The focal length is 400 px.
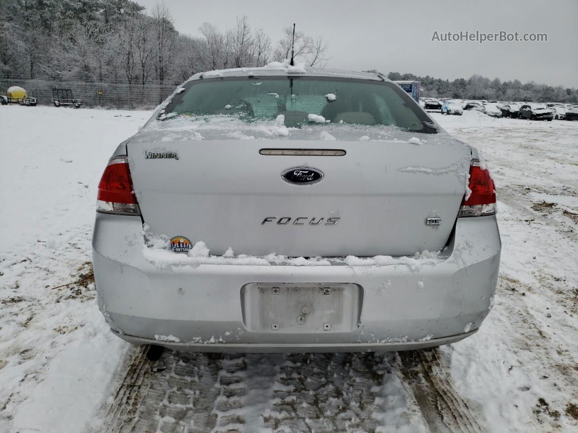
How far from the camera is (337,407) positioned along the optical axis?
1966 mm

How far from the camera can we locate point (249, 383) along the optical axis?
6.91ft

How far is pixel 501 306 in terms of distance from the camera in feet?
10.1

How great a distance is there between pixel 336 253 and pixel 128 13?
73.3m

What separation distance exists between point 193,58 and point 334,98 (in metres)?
49.0

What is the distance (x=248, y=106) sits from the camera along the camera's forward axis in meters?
2.25

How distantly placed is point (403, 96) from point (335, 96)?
0.47 meters

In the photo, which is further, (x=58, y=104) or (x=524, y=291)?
(x=58, y=104)

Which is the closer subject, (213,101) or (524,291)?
(213,101)

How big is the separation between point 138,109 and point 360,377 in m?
34.4

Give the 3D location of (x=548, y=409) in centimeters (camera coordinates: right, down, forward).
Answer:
(129, 96, 198)

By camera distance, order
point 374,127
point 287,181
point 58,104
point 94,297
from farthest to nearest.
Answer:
1. point 58,104
2. point 94,297
3. point 374,127
4. point 287,181

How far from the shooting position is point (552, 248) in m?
4.34

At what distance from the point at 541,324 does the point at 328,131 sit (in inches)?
87.1

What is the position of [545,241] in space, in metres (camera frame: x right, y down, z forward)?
(2.92, 0.29, 4.54)

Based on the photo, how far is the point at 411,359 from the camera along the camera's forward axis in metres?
2.38

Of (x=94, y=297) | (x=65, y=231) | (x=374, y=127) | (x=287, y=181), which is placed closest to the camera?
(x=287, y=181)

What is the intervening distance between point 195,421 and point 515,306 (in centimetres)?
252

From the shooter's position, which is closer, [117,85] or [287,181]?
[287,181]

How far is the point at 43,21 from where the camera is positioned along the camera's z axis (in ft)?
190

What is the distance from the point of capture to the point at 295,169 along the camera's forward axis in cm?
164

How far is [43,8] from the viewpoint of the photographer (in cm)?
5850

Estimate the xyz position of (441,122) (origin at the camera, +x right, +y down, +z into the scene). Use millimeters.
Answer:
(10583, -6550, 27609)
